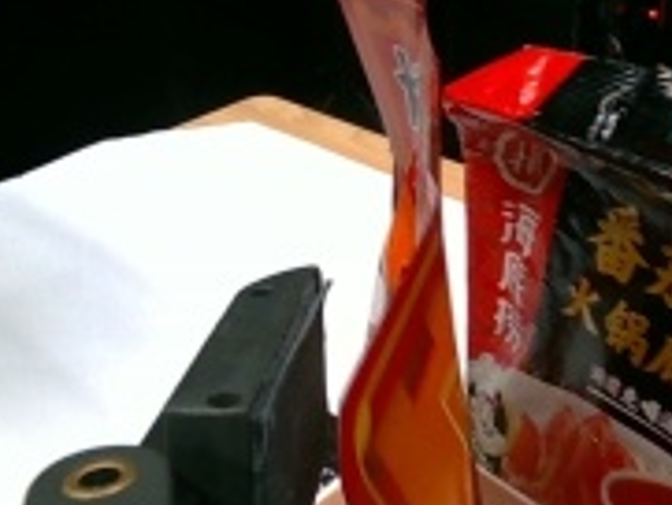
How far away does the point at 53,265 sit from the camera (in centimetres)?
55.8

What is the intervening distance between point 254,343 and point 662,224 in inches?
6.89

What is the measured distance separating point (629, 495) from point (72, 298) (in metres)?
0.38

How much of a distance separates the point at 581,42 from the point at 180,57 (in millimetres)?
869

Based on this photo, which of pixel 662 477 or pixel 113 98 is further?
pixel 113 98

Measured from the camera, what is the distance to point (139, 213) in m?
0.61

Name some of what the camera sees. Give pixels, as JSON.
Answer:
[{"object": "orange bag", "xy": [413, 440]}]

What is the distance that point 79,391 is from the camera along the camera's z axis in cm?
45.0

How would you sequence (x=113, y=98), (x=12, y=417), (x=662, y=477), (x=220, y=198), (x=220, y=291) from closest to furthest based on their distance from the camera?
(x=662, y=477) → (x=12, y=417) → (x=220, y=291) → (x=220, y=198) → (x=113, y=98)

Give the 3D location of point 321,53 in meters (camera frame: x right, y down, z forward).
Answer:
(-0.026, -0.418, 1.730)

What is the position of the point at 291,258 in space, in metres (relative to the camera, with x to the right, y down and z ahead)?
(-0.028, 0.004, 0.544)

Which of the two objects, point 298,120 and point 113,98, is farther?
point 113,98

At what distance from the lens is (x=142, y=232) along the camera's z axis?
0.59 metres

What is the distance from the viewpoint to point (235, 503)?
71 mm

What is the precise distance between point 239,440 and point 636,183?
17.4 centimetres

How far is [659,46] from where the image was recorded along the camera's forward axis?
2.04 meters

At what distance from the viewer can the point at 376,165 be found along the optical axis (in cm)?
67.6

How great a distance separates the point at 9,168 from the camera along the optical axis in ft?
4.90
